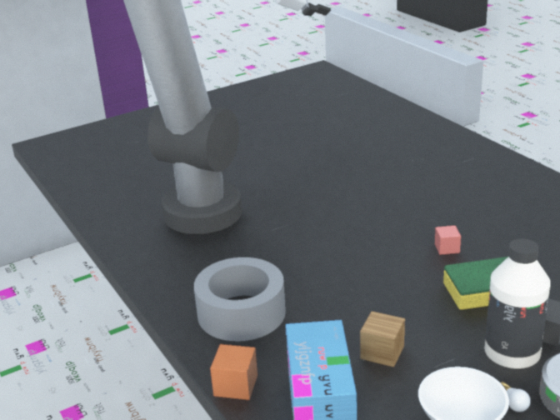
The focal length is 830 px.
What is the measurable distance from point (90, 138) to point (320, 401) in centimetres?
88.8

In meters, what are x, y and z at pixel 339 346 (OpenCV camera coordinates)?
(0.063, 0.144, 0.876)

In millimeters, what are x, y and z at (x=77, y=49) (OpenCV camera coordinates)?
(-543, -431, 2204)

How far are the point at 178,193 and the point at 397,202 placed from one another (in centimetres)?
33.5

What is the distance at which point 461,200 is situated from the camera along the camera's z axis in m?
1.269

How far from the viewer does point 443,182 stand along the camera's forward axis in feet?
4.329

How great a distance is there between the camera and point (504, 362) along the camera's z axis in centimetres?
93.7

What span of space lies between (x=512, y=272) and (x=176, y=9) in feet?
1.706

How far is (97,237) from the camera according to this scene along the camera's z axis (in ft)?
4.034

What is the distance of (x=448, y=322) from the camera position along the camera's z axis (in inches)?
39.87

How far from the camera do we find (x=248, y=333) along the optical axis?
998 millimetres

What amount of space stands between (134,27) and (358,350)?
49.4cm

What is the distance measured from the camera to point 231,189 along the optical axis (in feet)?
4.149

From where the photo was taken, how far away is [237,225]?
1.239m

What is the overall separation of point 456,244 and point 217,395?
1.349 feet

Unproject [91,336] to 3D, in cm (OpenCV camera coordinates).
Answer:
(-47.2, 31.6, 205.2)

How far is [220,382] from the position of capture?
0.908 m

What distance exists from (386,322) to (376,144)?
1.824 feet
